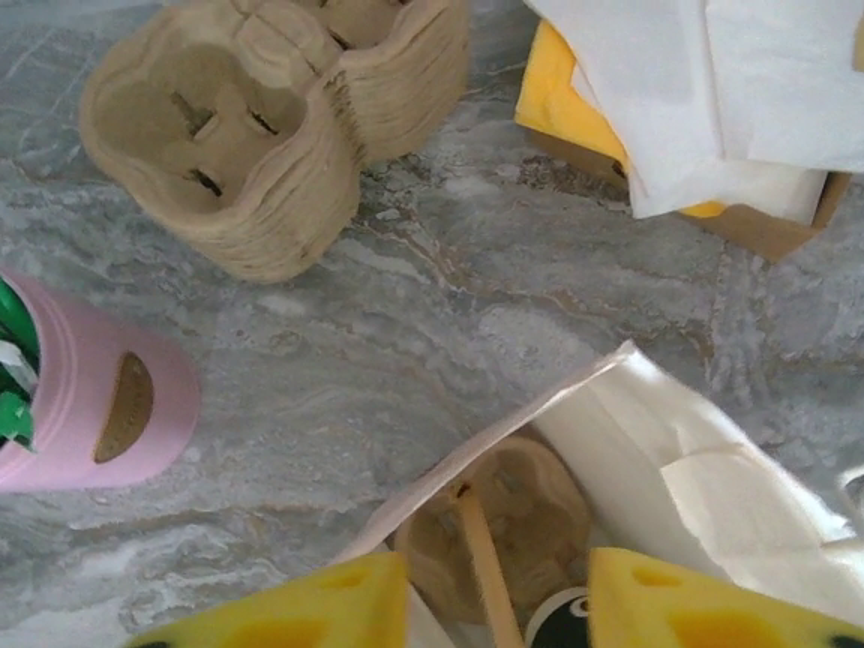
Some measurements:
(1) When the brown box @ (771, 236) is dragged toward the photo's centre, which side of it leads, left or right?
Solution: Left
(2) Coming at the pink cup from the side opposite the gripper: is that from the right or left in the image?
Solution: Left
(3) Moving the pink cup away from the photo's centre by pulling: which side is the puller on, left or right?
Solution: Left
